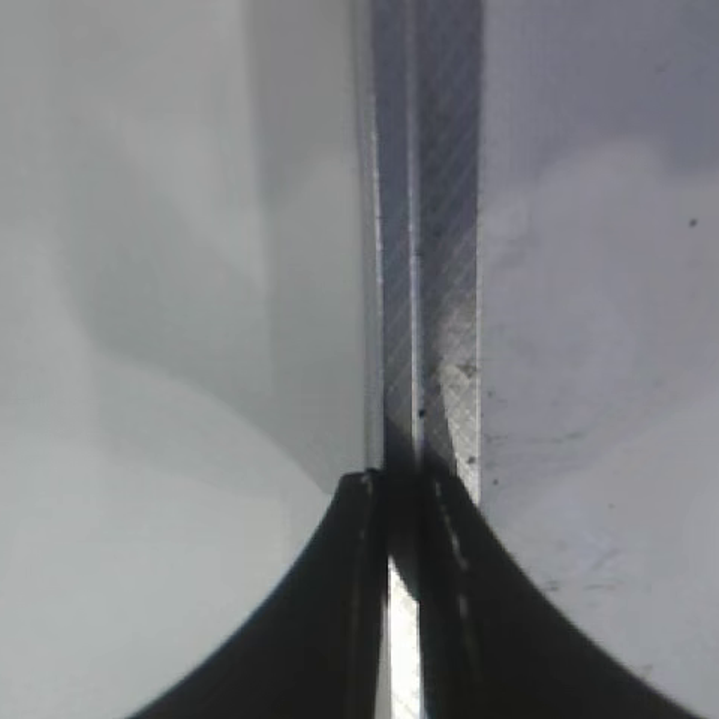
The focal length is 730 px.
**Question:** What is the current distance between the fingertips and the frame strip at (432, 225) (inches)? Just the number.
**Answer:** 2.1

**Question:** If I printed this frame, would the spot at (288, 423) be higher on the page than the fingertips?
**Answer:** yes

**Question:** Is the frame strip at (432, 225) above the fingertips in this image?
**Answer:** yes

